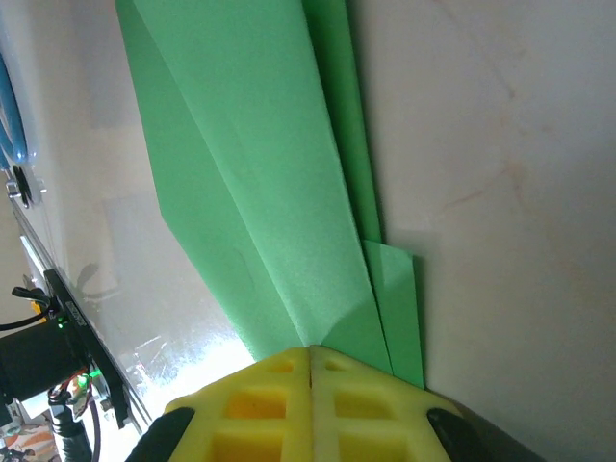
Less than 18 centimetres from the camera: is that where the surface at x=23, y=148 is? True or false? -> False.
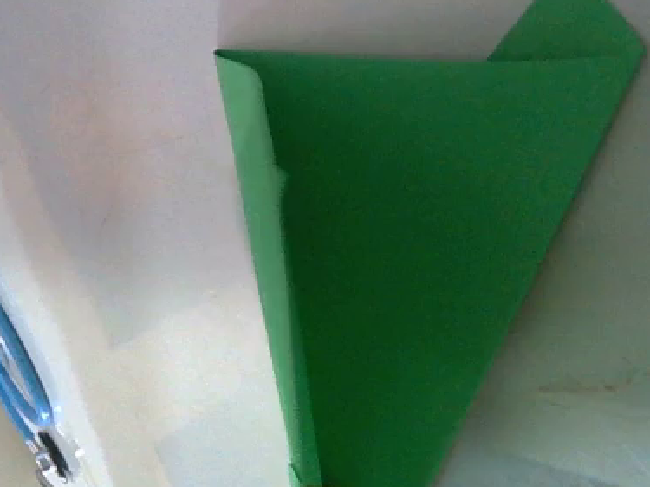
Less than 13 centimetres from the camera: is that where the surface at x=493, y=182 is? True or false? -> True.
